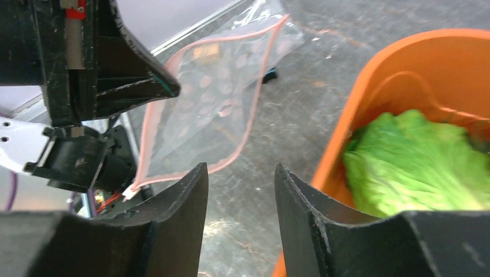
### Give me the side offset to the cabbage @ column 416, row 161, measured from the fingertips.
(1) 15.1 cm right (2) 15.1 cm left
(1)

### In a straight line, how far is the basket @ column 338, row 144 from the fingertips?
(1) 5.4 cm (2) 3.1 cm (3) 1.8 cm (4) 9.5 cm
(4)

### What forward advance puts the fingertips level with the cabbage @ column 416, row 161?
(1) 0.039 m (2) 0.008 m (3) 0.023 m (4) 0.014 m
(1)

